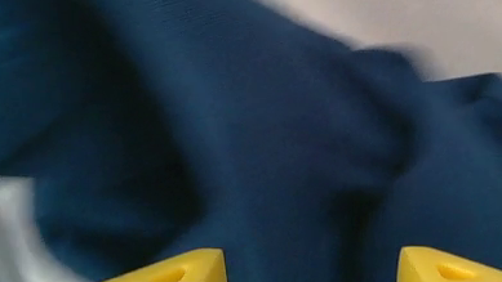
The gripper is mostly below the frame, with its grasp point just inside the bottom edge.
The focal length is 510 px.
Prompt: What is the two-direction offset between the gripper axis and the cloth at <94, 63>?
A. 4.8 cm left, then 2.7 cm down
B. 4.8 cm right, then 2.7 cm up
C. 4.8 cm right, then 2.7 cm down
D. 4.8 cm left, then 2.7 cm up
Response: D

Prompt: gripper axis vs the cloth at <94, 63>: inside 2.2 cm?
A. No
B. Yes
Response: A

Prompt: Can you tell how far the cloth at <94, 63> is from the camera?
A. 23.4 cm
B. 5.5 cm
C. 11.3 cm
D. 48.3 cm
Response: C

